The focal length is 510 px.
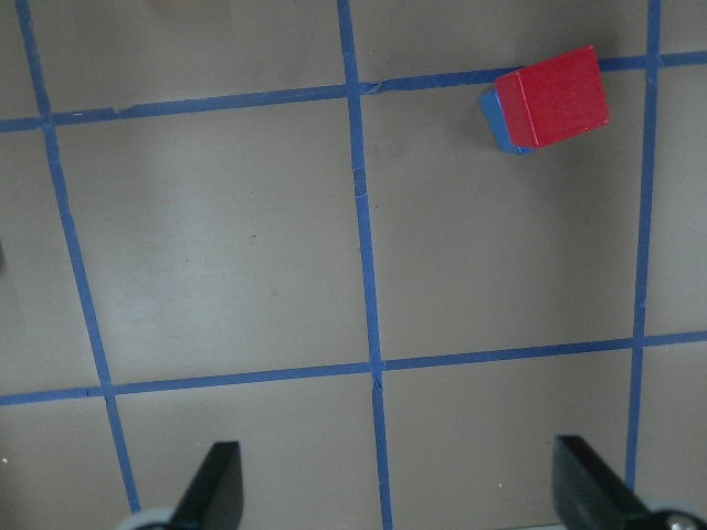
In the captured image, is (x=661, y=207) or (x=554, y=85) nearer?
(x=554, y=85)

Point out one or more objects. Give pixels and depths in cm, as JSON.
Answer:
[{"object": "red block", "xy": [554, 95], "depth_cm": 32.1}, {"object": "blue block", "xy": [495, 120], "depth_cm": 39.0}]

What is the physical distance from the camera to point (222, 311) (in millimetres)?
451

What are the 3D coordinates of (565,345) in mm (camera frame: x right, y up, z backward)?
(188, -72, -462)

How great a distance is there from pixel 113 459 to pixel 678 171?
1.860 feet

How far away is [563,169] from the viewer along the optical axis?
42.3cm

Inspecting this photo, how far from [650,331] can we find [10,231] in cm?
56.2

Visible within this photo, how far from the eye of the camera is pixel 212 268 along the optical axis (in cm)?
44.1

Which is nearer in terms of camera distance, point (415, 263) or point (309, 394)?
point (415, 263)

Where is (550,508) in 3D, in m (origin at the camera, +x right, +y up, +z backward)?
(0.193, -0.241, -0.507)

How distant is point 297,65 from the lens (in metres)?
0.40

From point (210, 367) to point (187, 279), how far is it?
0.08 m

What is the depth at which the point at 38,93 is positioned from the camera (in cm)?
40.3

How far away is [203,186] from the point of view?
1.388 feet

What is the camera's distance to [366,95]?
16.01 inches

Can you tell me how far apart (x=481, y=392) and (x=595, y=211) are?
0.19 m

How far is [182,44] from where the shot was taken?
0.40 metres

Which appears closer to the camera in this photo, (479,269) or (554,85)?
(554,85)
